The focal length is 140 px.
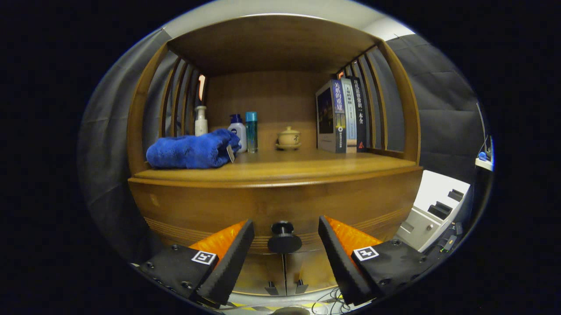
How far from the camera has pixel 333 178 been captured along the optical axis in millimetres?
168

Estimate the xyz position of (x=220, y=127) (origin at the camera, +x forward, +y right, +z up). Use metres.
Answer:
(0.511, -0.255, 0.146)

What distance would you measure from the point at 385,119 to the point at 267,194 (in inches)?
13.56

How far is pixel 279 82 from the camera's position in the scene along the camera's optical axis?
19.76 inches

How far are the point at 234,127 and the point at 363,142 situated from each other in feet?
1.350

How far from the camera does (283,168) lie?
20.8cm

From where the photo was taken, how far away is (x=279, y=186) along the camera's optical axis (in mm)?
162

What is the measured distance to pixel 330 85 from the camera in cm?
34.8

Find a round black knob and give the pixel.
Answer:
[284,236]

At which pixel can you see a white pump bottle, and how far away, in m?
[200,120], 0.414 m

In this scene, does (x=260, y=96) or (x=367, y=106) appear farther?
(x=260, y=96)

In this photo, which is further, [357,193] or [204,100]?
[204,100]

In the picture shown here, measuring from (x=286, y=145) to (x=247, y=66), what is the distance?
408mm

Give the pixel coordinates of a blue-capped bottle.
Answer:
[237, 131]

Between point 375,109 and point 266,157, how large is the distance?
350 millimetres

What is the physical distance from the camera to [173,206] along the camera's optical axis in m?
0.158

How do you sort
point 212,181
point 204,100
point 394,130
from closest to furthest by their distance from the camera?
point 212,181
point 204,100
point 394,130

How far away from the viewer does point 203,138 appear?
20.8 centimetres

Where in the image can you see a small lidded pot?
(289,138)

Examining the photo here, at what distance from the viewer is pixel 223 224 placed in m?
0.165

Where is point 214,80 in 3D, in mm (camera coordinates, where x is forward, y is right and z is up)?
(474, -314, 404)

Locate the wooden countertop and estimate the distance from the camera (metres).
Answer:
[307, 168], 0.204 metres

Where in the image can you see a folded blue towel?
(193, 150)
